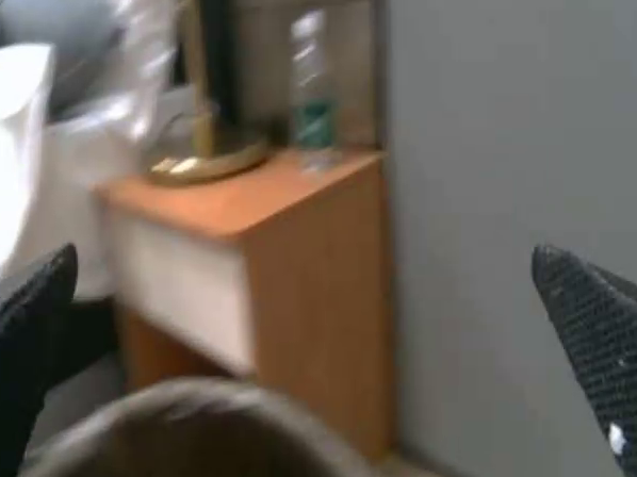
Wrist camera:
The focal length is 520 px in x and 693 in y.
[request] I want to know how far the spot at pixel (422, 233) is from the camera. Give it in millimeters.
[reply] 852 mm
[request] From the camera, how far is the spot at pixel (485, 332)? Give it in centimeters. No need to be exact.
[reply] 83 cm
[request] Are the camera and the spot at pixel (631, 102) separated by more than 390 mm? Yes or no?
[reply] yes
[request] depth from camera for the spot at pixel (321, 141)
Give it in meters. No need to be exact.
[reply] 0.78 m
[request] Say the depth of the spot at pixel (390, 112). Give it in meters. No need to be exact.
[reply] 0.83 m
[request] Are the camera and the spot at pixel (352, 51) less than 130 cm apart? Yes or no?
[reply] yes
